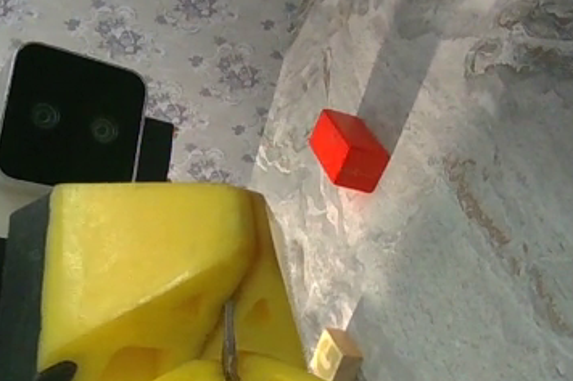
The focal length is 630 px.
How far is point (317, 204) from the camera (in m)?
0.481
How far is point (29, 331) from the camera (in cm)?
10.8
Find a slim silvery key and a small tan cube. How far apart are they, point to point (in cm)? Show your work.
Slim silvery key: pixel (229, 330), depth ≈ 10.0 cm
Small tan cube: pixel (338, 356), depth ≈ 37.5 cm
Offset across the image ≈ 11.4 cm
Depth offset = 37.5 - 10.0 = 27.5 cm
Straight-line distance = √(offset across the image² + depth offset²) = √(11.4² + 27.5²) = 29.8 cm
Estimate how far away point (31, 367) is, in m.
0.101
